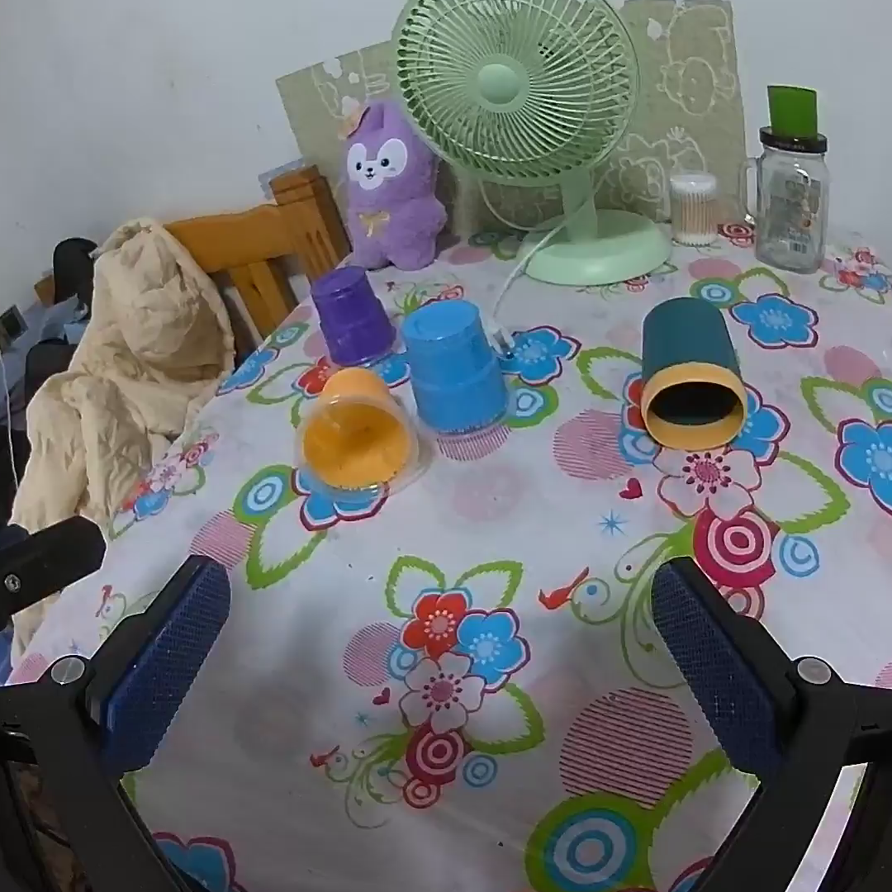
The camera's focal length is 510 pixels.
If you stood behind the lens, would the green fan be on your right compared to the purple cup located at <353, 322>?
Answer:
yes
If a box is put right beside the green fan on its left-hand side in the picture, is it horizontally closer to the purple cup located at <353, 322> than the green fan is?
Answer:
yes
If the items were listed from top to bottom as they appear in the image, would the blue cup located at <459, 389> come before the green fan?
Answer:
no
